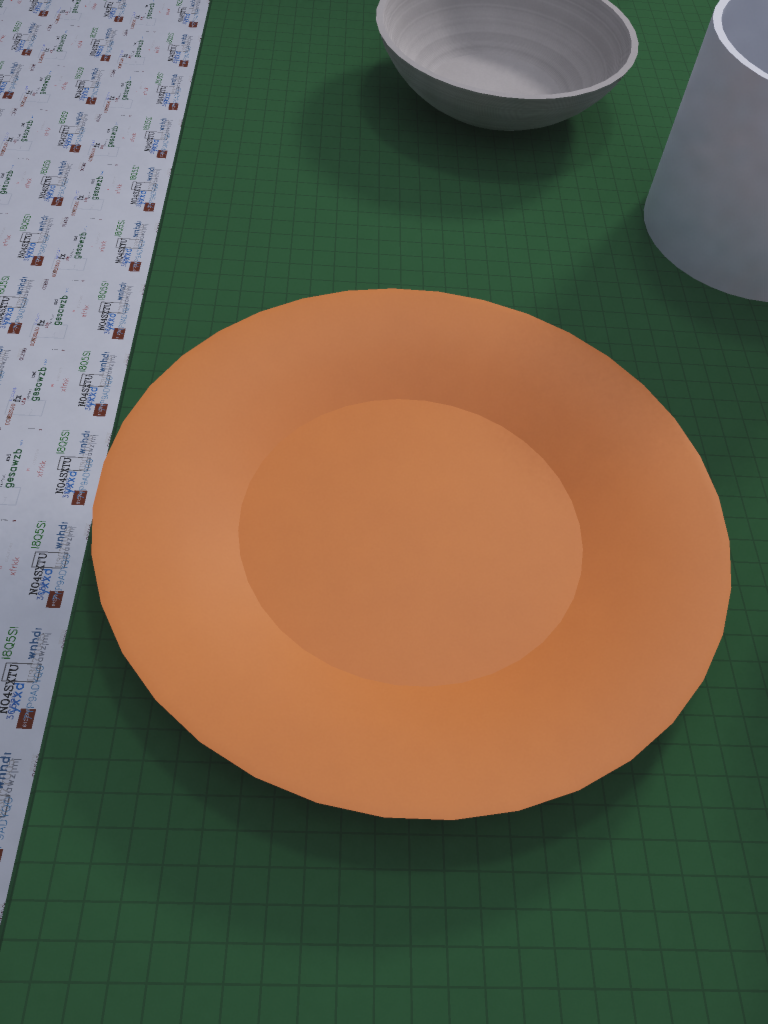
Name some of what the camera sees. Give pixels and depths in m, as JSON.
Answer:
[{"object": "plate", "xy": [411, 554], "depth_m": 0.276}]

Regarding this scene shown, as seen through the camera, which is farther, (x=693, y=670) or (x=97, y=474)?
(x=97, y=474)

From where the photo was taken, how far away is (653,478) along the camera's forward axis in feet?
0.943

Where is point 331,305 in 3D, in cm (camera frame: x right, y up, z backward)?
(-1.8, 7.2, -31.8)

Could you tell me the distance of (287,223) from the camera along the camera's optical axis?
36.8cm

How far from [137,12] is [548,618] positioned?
7.240ft

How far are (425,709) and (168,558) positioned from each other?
3.30 inches

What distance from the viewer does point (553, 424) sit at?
304 millimetres

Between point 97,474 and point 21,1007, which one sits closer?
point 21,1007

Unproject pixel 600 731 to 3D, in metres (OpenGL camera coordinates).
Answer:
(0.056, -0.056, -0.235)

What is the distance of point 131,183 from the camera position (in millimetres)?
1695

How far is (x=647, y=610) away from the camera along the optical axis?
0.261 meters

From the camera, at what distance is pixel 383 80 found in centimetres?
43.5

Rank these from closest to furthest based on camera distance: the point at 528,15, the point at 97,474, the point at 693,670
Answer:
the point at 693,670 → the point at 528,15 → the point at 97,474

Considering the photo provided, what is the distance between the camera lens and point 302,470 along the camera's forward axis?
0.291 meters

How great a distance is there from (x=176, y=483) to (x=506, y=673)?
4.42 inches

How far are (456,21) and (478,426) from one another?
0.250 metres

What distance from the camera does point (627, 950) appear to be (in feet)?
0.720
